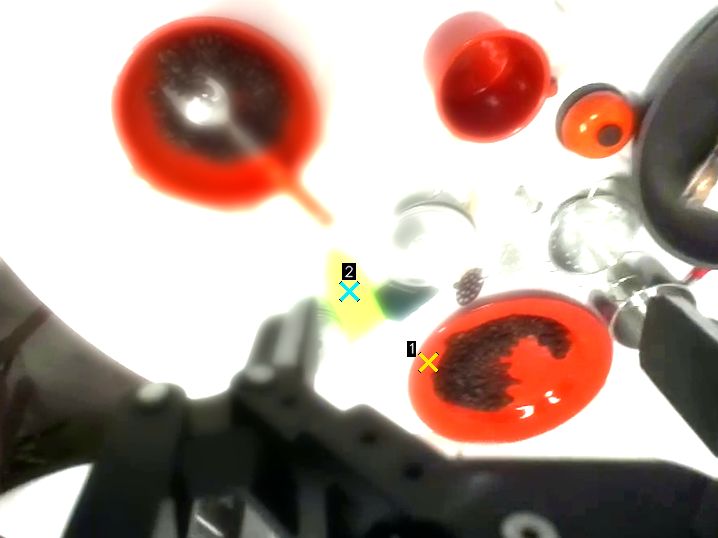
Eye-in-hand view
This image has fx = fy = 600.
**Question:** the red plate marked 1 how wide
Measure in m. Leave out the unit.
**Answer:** 0.238

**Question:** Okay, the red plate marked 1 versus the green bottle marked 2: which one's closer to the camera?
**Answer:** green bottle

